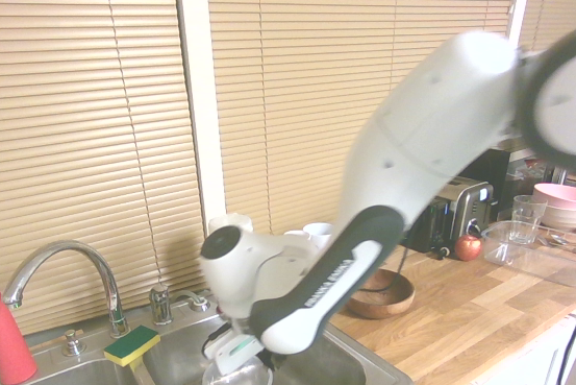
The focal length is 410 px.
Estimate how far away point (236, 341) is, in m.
0.69
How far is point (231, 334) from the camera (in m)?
0.69
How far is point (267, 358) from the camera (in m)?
0.78
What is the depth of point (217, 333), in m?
0.68
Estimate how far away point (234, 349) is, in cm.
70.3
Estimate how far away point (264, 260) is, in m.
0.59
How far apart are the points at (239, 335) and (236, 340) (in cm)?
1.0
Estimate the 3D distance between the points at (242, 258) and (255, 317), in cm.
9.1
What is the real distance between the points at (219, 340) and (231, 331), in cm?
2.6
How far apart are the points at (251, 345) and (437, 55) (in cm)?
51.2
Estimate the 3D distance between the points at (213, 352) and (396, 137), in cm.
43.5
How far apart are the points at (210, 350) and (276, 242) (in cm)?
22.3
